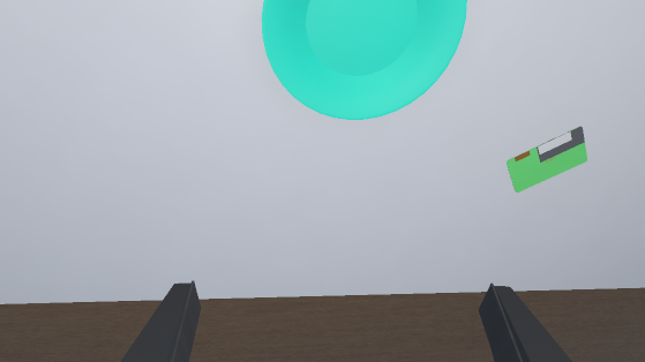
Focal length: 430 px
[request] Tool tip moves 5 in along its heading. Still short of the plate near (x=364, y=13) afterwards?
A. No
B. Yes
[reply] B.
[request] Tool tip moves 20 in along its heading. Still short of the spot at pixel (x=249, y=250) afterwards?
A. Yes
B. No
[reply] B.
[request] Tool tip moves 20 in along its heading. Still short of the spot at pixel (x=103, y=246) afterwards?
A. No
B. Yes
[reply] A.
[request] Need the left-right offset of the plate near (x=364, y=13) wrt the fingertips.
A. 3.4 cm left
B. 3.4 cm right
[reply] B.
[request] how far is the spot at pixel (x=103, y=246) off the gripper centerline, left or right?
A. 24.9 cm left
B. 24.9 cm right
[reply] A.
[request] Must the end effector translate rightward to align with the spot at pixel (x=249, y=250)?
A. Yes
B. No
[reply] B.
